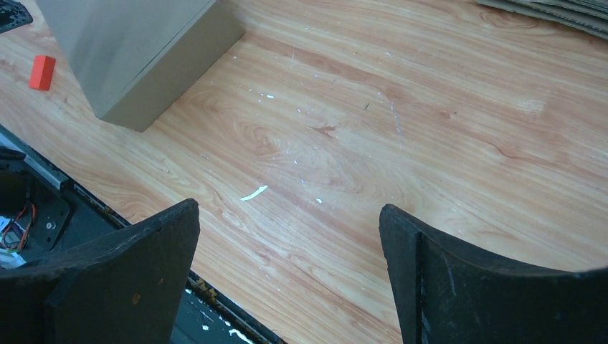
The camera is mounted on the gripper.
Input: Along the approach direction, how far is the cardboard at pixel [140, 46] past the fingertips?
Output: 22.4 cm
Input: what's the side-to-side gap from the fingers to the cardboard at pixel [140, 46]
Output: left 16.5 cm
